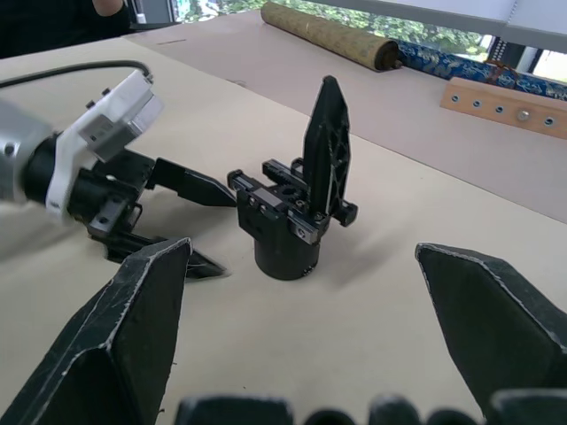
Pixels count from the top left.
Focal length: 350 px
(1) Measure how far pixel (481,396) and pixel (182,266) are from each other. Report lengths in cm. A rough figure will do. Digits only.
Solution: 8
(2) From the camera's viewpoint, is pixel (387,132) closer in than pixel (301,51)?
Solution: yes
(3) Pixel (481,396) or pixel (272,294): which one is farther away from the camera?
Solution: pixel (272,294)
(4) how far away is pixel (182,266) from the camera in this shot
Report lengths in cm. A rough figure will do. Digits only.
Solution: 9
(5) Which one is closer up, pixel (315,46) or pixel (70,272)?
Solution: pixel (70,272)
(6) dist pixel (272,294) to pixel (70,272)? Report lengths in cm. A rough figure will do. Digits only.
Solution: 14
